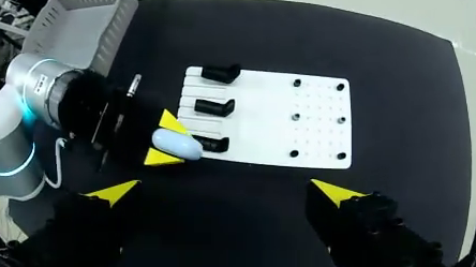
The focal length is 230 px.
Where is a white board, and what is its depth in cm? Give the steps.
Pixel: (263, 131)
Edge pixels: (262, 163), (269, 72)
Span in the image = sqrt((269 - 262)^2 + (163 - 72)^2) = 91 px
Physical span ≈ 15.5 cm
Distance from the camera = focal length * physical span / span in the image = 230 * 15.5 / 91 = 39.2 cm
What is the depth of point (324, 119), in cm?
35.4
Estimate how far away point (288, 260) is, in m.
0.289
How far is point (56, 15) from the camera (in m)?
0.503
